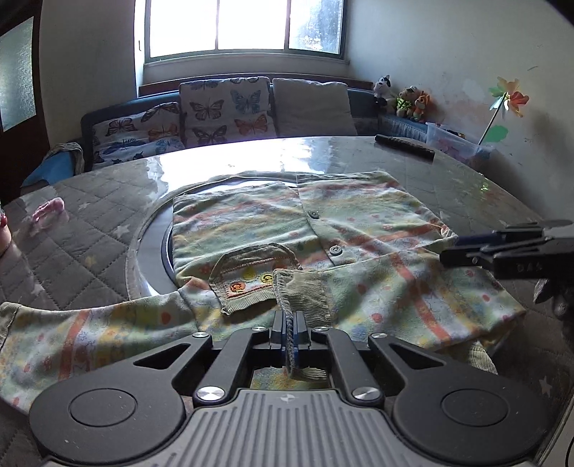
### Which has the larger depth value, pixel (452,118) or pixel (166,227)?
(A) pixel (452,118)
(B) pixel (166,227)
(A)

### Taking pixel (154,316) as the closer one, how much farther is pixel (211,250)?
(A) 8.0 cm
(B) 5.1 cm
(A)

### What distance is pixel (370,249) from the camera at?
(A) 26.9 cm
(B) 47.8 cm
(A)

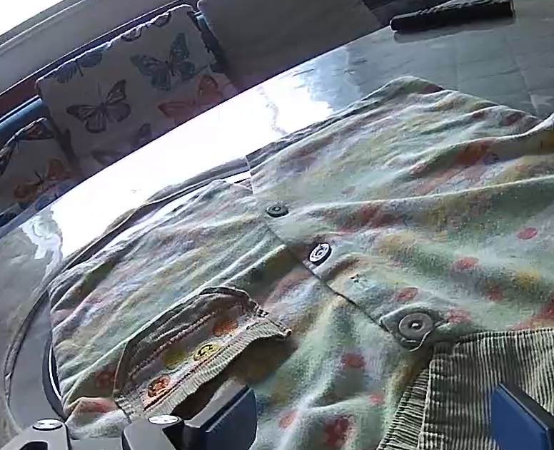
### Which has the larger depth value, pixel (532,317) or pixel (16,202)?
(A) pixel (532,317)
(B) pixel (16,202)
(B)

### What distance is pixel (175,347) from the camera at?
(A) 7.4 cm
(B) 25.2 cm
(C) 13.7 cm
(B)

